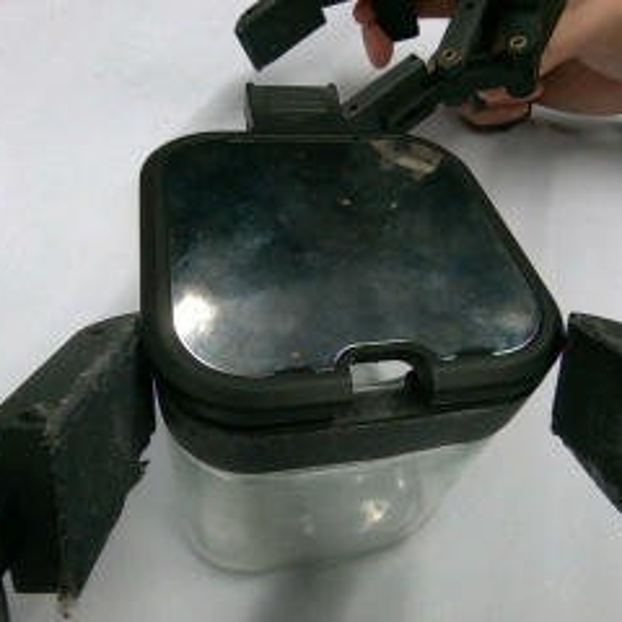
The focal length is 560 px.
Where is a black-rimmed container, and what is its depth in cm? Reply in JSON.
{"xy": [335, 263], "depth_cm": 11.0}
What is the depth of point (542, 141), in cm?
30.1
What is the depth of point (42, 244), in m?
0.219
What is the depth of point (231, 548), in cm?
13.9
